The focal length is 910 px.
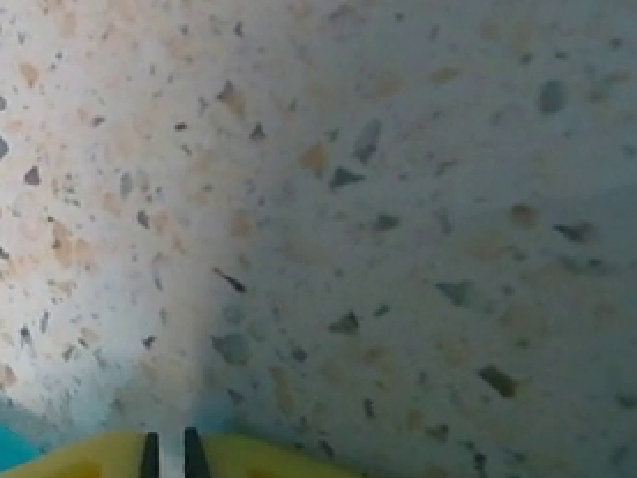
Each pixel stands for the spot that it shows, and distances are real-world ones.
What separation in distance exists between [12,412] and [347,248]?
0.063m

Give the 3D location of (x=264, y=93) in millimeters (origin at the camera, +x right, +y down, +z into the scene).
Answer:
(-5, -13, 80)

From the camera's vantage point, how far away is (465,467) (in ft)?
0.260

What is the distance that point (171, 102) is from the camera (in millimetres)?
87

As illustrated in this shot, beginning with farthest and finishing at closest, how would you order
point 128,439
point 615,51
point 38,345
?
point 38,345 → point 128,439 → point 615,51

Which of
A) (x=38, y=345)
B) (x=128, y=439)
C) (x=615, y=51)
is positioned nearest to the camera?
(x=615, y=51)

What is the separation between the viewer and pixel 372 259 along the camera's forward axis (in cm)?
7.8

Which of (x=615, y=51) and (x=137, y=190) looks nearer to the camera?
(x=615, y=51)

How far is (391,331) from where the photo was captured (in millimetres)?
80

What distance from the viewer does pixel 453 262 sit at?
0.243 feet

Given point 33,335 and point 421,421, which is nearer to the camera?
point 421,421

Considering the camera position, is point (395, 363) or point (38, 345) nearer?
point (395, 363)

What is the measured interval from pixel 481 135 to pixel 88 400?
61mm

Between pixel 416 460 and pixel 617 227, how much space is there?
28mm

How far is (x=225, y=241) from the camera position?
8.8 cm

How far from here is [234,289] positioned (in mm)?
89

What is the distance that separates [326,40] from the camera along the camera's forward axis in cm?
7.5

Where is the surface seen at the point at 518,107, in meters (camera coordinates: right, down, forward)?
(0.014, -0.010, 0.067)

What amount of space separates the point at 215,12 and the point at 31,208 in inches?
1.54

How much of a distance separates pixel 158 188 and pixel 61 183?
0.016 m

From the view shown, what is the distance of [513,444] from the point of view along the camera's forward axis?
76 millimetres

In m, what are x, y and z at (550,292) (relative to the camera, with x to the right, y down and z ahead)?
(0.016, 0.004, 0.070)
